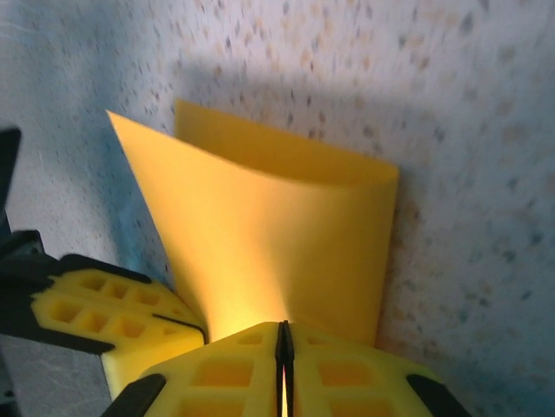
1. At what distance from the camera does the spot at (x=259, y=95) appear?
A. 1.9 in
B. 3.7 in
B
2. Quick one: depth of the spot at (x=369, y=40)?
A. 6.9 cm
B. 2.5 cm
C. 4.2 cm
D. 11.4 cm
A
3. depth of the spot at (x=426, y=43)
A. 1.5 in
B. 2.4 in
B
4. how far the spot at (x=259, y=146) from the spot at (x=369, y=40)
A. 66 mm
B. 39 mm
B
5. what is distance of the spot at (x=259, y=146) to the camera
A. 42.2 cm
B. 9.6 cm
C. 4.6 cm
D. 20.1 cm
B
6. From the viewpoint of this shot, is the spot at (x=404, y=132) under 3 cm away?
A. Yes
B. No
B
